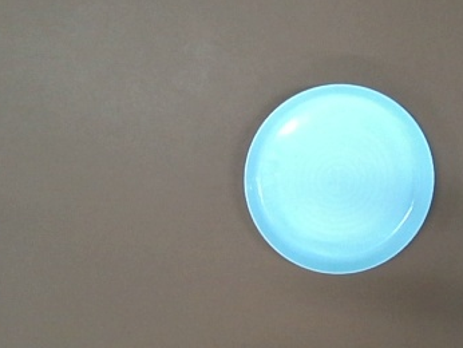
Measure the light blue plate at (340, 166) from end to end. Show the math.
Real size: about 18.5 cm
Endpoints: (339, 84), (339, 273)
Size in pixels = 273 - 84 = 189 px
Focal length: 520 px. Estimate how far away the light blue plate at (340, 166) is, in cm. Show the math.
Depth = focal length * real size / size in pixels = 520 * 18.5 / 189 = 50.9 cm
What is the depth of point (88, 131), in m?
0.52
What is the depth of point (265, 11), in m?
0.50
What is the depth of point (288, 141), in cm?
51.2
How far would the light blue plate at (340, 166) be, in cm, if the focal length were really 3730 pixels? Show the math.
Depth = focal length * real size / size in pixels = 3730 * 18.5 / 189 = 365.1 cm
